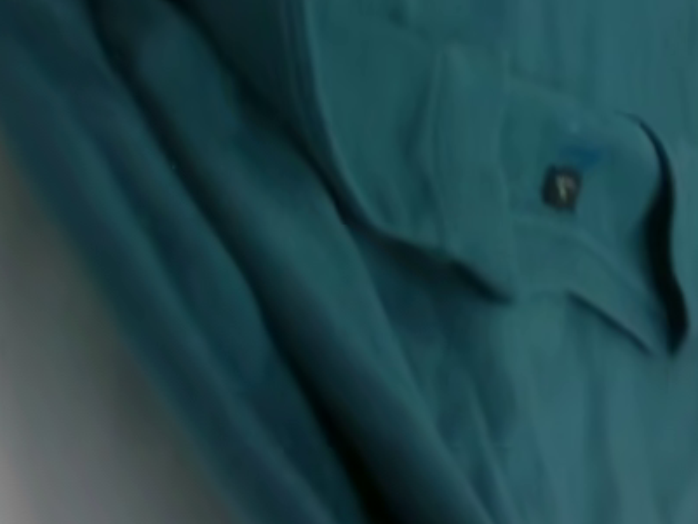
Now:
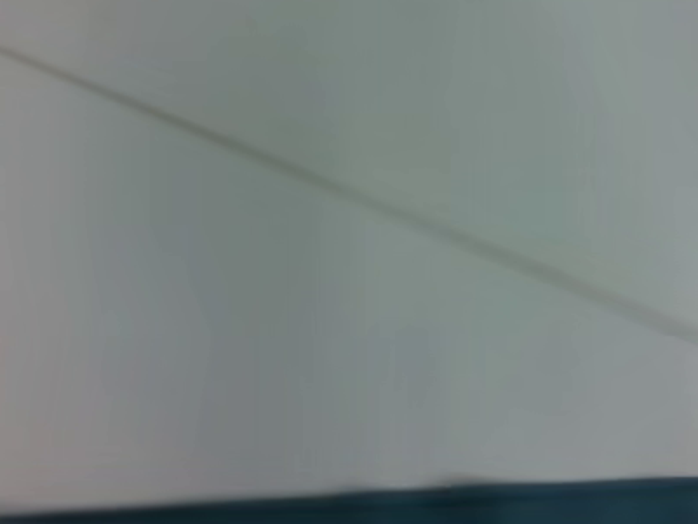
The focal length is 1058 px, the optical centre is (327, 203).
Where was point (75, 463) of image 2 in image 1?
out of view
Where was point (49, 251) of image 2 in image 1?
out of view
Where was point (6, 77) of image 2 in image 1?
out of view
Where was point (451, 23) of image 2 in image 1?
out of view
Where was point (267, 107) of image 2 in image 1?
out of view
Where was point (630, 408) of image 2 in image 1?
out of view
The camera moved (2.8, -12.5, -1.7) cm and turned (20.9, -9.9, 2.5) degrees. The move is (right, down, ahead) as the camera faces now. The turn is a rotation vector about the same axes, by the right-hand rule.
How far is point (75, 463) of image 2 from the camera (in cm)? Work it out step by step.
Match in image 1: out of view, so can't triangulate
Depth ≈ 29.3 cm
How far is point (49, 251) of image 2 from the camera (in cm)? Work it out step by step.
Match in image 1: out of view, so can't triangulate
Depth ≈ 31.7 cm
